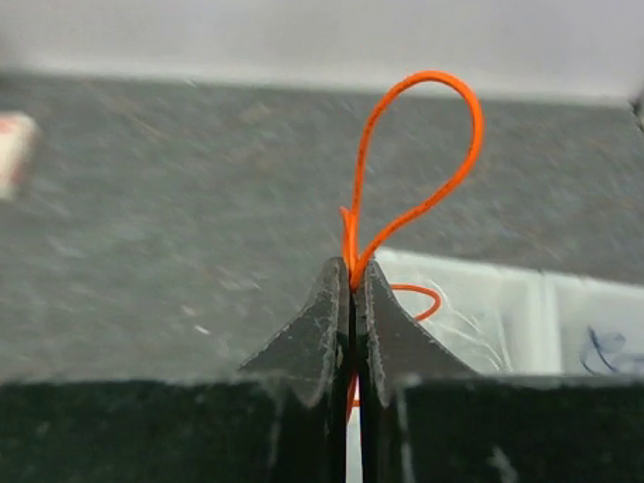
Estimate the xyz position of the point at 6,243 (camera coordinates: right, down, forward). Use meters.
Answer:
(-0.321, 0.001, 0.584)

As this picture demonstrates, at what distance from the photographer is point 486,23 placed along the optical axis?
654mm

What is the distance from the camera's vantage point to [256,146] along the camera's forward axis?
0.660 meters

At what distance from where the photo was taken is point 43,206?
61.1cm

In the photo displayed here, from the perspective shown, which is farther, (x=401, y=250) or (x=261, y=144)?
(x=261, y=144)

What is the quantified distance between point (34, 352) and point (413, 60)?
0.541 metres

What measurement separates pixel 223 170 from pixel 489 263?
313 millimetres

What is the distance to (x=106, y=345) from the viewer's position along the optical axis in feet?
1.707

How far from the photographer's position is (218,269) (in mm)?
564

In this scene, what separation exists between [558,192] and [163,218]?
0.443 meters

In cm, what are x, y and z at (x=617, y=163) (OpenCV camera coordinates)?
(36.0, -9.5, 64.1)

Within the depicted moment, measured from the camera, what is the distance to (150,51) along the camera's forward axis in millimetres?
733

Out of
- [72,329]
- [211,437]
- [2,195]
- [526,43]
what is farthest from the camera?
[526,43]

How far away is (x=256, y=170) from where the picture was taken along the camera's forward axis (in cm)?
63.8

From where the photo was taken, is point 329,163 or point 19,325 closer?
point 19,325

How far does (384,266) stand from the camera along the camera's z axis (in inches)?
18.92

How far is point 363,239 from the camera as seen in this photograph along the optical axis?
0.583 meters

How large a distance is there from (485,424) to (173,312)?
20.84 inches

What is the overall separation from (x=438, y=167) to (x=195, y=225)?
0.283m

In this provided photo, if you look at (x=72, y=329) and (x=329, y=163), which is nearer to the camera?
(x=72, y=329)

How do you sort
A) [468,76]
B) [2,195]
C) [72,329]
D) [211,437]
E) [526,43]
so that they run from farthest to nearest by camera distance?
[468,76] > [526,43] > [2,195] > [72,329] > [211,437]

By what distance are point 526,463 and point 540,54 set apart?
0.751 metres

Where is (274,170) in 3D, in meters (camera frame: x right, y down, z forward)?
(-0.054, -0.083, 0.638)
